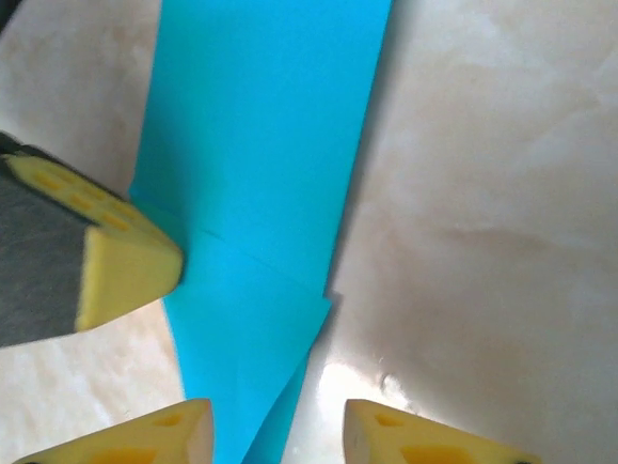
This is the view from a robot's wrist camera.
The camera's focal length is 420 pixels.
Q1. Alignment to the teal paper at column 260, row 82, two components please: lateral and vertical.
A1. left by 0.5 centimeters; up by 6.6 centimeters

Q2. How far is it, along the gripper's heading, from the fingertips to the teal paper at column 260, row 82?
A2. 7.4 centimeters

